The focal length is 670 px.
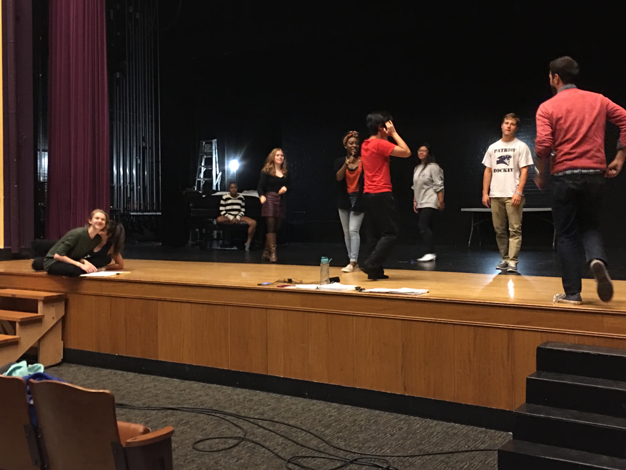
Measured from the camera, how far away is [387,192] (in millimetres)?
5102

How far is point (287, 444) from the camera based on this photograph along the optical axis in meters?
3.42

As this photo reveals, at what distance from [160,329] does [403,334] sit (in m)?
1.99

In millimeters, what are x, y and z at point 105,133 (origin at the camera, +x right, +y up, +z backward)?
(-2476, 1215, -8011)

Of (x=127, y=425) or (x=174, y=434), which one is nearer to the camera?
(x=127, y=425)

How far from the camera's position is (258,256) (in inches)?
313

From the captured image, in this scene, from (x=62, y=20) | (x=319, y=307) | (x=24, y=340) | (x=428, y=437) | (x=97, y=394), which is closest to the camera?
(x=97, y=394)

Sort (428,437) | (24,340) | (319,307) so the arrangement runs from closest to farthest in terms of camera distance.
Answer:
(428,437) → (319,307) → (24,340)

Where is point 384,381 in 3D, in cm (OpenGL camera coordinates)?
(43, -87, -400)

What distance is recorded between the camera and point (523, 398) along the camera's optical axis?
3565 millimetres

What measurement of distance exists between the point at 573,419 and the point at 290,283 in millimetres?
2285

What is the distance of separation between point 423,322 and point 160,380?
6.91ft

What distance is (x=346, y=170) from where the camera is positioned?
594 centimetres

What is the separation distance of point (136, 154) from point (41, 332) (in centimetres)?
575

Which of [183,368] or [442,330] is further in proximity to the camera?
[183,368]

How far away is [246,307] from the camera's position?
4587 mm

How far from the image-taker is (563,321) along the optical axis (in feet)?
11.4

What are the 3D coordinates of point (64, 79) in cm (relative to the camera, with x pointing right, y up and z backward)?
(-301, 188, -812)

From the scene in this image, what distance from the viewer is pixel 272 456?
10.7 ft

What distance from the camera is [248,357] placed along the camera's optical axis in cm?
456

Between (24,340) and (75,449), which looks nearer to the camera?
(75,449)

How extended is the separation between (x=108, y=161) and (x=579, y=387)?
6656mm

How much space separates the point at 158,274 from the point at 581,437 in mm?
3774
